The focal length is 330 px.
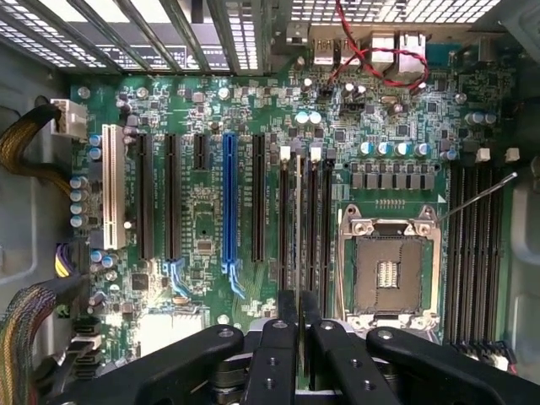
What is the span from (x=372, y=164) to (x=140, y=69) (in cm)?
17.5

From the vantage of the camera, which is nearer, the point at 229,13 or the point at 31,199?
the point at 229,13

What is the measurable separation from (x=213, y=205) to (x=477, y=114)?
0.645 feet

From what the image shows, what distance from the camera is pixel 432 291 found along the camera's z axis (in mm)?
244

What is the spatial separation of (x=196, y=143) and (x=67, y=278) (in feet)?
0.369

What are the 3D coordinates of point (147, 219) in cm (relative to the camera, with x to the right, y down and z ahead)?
(-8.4, 0.9, 22.9)

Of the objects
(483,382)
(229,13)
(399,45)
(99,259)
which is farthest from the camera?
(99,259)

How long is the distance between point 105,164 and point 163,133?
0.145 feet

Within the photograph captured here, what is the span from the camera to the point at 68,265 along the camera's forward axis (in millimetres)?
203

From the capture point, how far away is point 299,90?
235 mm

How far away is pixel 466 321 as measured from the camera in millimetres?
245

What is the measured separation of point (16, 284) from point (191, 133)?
143 millimetres

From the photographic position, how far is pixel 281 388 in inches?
2.90

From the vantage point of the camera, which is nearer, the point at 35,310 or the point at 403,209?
the point at 35,310

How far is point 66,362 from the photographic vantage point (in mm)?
219

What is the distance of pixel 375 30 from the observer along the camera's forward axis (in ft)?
0.668

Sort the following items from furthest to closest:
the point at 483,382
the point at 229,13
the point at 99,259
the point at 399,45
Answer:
the point at 99,259
the point at 399,45
the point at 229,13
the point at 483,382

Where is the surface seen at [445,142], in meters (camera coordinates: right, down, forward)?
(0.126, -0.046, 0.236)

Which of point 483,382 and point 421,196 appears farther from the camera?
point 421,196

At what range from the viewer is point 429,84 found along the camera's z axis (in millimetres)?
236

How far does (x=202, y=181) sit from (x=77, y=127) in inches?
3.53

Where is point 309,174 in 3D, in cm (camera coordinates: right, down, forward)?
(2.8, -2.3, 23.4)

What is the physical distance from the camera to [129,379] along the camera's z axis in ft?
0.254
